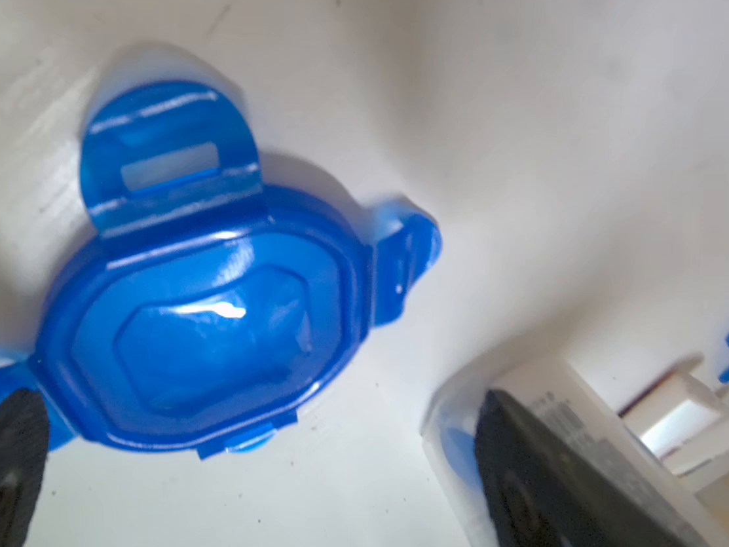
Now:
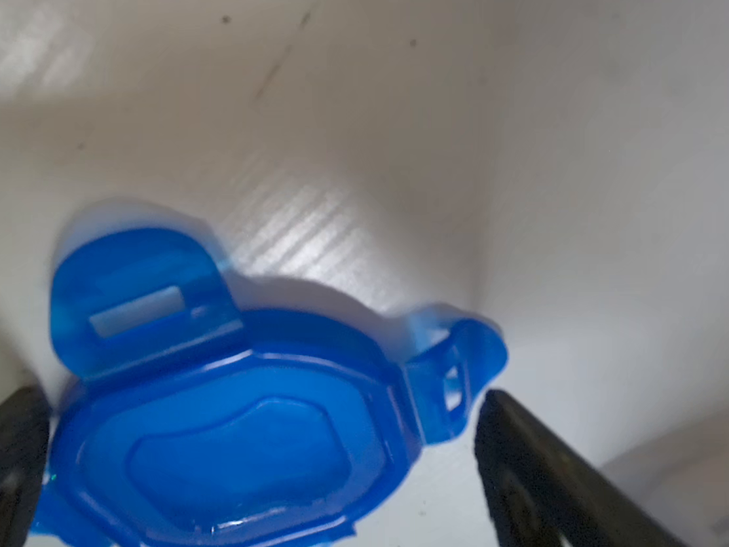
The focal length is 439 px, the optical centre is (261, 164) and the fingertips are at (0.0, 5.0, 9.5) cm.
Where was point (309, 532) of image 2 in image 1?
[259, 419]
